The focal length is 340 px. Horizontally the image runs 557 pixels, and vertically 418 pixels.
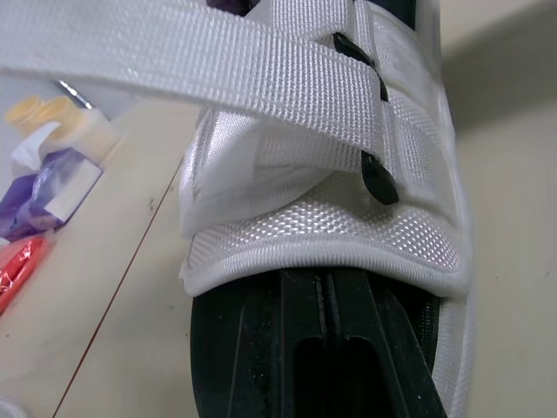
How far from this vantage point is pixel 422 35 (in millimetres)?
127

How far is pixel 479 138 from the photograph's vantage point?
0.123 m

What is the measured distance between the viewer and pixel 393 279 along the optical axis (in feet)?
0.244

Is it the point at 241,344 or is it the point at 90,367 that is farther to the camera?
the point at 90,367

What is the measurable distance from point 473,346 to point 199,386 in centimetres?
6.8

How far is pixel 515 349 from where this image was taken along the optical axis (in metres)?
0.079

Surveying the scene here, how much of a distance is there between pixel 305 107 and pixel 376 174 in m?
0.021

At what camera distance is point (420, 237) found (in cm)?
7.7

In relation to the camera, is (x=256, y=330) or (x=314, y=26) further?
(x=314, y=26)

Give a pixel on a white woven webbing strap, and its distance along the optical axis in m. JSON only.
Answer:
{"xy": [218, 61], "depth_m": 0.057}

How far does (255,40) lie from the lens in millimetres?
61

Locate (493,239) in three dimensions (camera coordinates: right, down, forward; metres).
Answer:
(0.062, 0.009, 0.098)

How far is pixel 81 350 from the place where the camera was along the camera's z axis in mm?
192

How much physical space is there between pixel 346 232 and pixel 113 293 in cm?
19.0

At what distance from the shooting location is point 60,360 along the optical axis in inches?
7.87

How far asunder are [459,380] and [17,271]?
1.284 ft

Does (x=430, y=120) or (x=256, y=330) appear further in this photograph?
(x=430, y=120)

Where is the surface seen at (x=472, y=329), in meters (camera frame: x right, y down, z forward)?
(0.048, 0.030, 0.084)
